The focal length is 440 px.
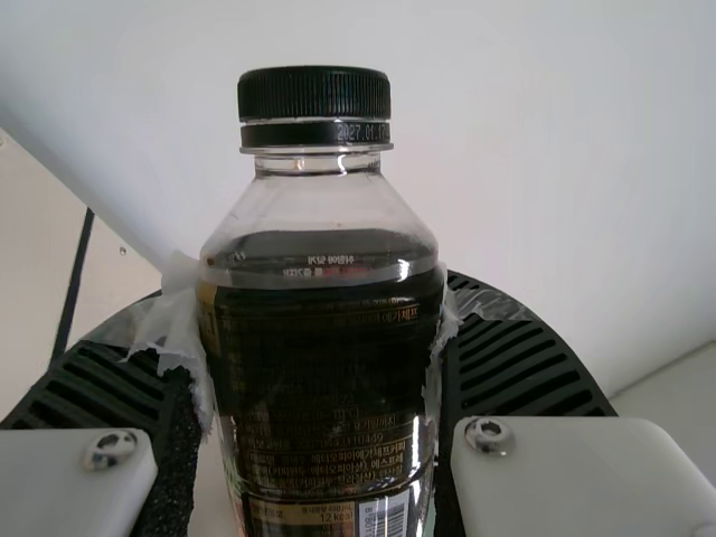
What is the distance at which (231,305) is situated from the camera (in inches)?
3.50

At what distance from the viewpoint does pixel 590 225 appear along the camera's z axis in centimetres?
77.6

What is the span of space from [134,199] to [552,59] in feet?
2.059

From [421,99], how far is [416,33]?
8.2 centimetres

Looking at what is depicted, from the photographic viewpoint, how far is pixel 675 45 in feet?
1.780

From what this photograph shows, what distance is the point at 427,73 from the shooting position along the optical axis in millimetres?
532

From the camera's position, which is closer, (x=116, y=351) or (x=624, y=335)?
(x=116, y=351)

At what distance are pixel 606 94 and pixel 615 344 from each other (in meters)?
0.768

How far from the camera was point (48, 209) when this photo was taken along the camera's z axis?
560 millimetres

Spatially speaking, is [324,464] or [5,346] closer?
[324,464]

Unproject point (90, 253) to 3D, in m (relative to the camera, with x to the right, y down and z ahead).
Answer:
(-0.386, -0.011, 0.624)

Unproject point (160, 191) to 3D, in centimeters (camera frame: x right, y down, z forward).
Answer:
(-30.6, -10.7, 67.2)

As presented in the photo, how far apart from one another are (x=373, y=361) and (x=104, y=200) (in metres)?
0.710

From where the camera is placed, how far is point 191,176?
2.141ft

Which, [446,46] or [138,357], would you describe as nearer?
[138,357]

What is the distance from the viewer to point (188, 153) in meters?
0.620

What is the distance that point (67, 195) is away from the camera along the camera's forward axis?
598 millimetres

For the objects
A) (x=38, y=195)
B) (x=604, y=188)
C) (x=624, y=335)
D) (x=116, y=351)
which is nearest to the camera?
(x=116, y=351)

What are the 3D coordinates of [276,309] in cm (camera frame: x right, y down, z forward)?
(-1.6, 1.0, 8.7)

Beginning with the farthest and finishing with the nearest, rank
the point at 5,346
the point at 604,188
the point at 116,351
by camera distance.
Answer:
the point at 604,188 > the point at 5,346 > the point at 116,351

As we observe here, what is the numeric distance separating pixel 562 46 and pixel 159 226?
644 mm

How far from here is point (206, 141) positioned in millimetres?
604

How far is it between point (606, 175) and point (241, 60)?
575 mm
